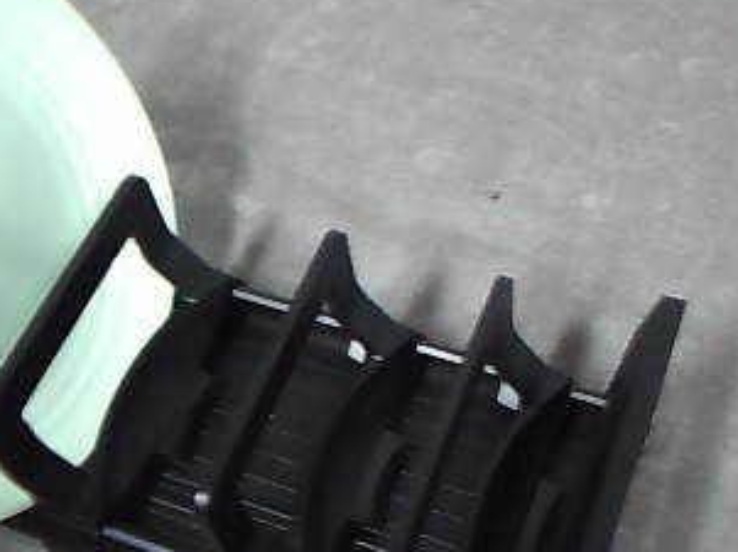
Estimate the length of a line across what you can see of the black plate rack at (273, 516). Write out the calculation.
Physical size ≈ 18.3 cm
Edges: (20, 341), (616, 522)
Apparent size = sqrt((616 - 20)^2 + (522 - 341)^2) = 623 px
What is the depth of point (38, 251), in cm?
40.0
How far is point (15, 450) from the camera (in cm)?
34.4
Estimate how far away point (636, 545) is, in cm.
36.9
